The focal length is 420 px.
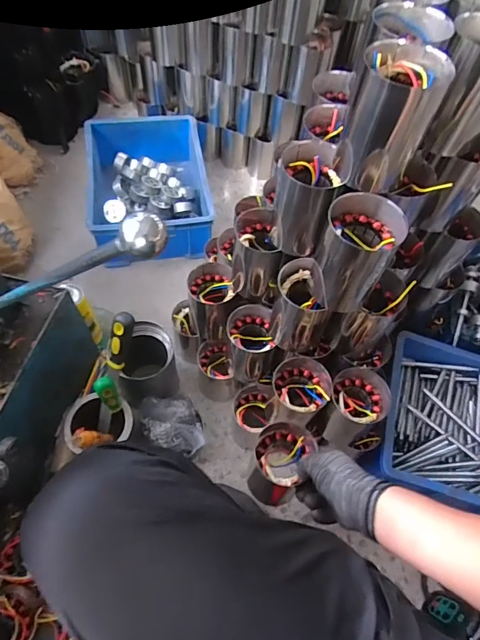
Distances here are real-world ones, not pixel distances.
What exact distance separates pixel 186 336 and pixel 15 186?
0.704 m

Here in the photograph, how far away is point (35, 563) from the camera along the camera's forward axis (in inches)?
14.03

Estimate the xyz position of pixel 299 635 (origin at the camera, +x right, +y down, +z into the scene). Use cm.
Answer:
(4.9, 26.0, 34.5)

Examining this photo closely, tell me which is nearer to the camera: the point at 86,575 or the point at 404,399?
the point at 86,575

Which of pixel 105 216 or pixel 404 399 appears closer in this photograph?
pixel 404 399

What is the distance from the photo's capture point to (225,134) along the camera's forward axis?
4.009ft

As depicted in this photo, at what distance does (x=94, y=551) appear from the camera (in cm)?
34.7

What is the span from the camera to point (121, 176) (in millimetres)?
1026

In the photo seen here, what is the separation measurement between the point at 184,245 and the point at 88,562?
818 millimetres

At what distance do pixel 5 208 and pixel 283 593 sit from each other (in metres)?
0.967

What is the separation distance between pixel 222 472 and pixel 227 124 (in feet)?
3.076

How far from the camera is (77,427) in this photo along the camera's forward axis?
711mm

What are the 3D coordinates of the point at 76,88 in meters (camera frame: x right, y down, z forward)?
(-0.477, -0.676, 1.220)

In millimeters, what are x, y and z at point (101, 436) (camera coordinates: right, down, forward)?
(-233, 197, 703)

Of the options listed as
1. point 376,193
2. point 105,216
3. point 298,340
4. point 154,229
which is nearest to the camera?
point 154,229

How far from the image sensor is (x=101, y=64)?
1.317m

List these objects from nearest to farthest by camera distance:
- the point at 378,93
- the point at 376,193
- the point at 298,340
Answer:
the point at 378,93, the point at 376,193, the point at 298,340

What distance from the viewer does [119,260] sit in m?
1.038

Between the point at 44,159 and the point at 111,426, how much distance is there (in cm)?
89.3

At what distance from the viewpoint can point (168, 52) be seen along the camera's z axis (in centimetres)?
108.8

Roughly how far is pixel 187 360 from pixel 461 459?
57.4 centimetres

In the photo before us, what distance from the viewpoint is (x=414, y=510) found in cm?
46.2

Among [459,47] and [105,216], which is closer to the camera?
[459,47]
